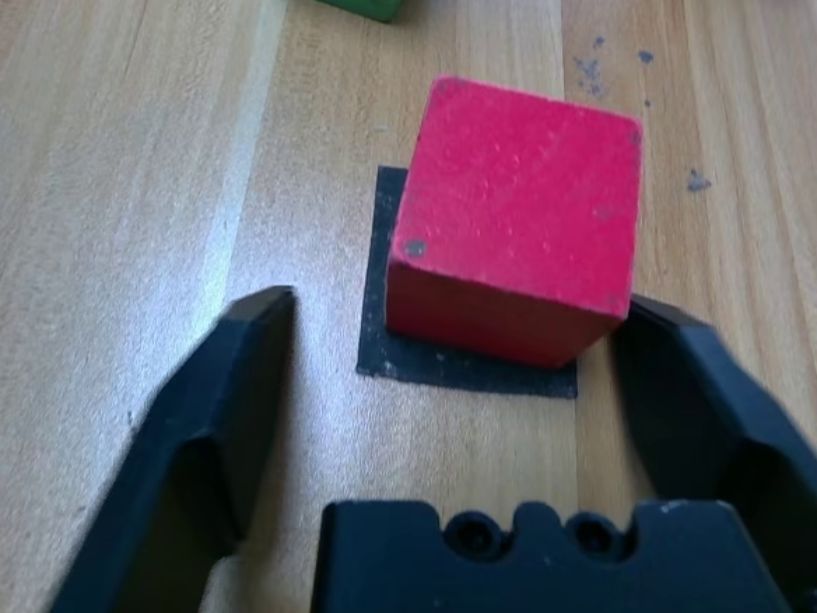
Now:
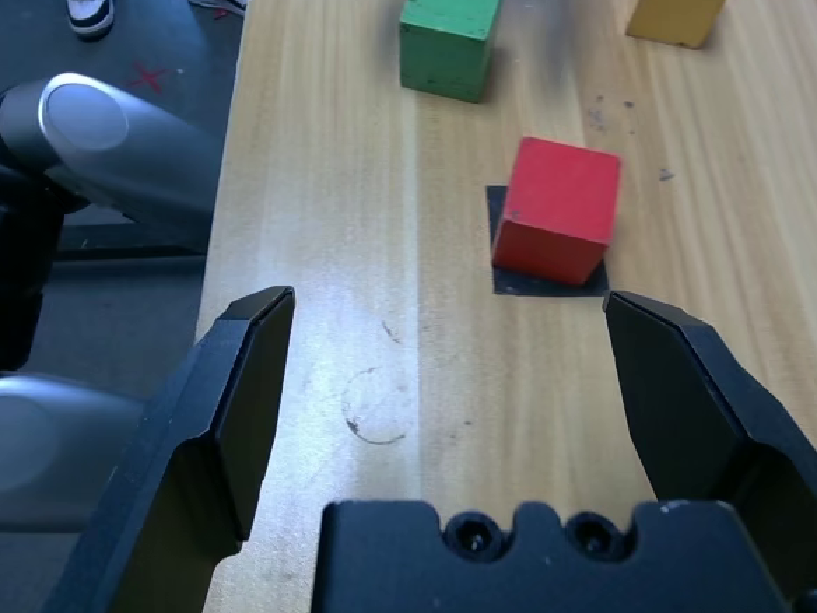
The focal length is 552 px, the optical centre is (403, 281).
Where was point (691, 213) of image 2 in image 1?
[737, 255]
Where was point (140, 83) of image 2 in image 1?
hidden
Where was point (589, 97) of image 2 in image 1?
[581, 37]
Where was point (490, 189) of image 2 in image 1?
[384, 173]
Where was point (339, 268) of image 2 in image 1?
[71, 292]
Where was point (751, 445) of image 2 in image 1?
on the gripper
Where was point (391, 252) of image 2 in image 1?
[177, 272]
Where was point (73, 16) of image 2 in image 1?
out of view
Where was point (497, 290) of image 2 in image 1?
[362, 367]
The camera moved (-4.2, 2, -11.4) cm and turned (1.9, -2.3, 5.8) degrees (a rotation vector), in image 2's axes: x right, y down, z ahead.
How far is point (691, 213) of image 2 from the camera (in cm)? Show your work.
Same point in image 1: (737, 255)
Lens distortion: small
Corrected for the turn = (737, 255) rotated by (-1.9, 2.3, -5.8) degrees = (764, 237)
Disparity in x = 764 - 691 = 73 px
Pixels from centre = 764 - 403 = 361 px
Depth = (focal length * move right - pixels from centre * move ahead) / disparity = (552 * (-4.2) - 361 * (-11.4)) / 73 = (-2318.4 - (-4115.4)) / 73 = 1797 / 73 = 24.6 cm
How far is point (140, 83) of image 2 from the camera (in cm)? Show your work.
Same point in image 1: hidden, so can't triangulate
Estimated depth ≈ 128.5 cm
